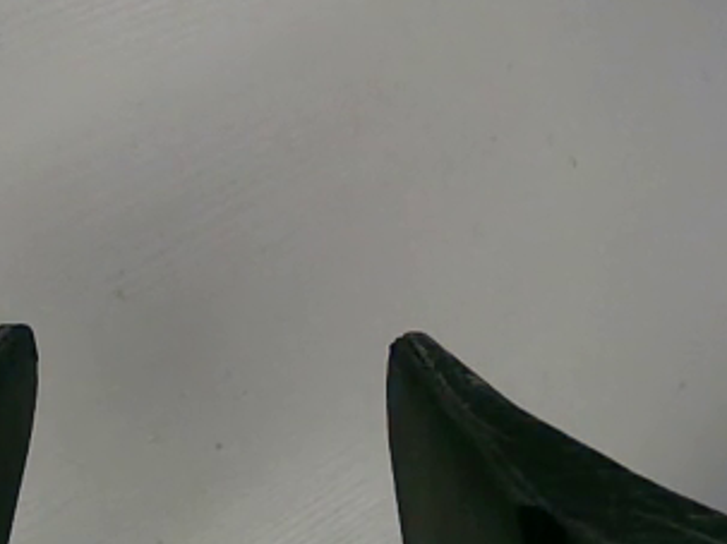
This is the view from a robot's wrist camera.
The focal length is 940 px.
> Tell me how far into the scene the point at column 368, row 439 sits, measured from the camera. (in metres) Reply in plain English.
The z-distance from the camera to the point at column 368, row 439 is 0.363 m.
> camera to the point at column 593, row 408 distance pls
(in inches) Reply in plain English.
The point at column 593, row 408 is at a depth of 16.7 in.
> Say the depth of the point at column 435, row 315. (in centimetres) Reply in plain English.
The range from the camera to the point at column 435, row 315 is 36.8 cm.
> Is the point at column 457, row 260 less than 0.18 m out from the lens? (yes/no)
No
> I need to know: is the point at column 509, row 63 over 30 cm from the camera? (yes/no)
Yes
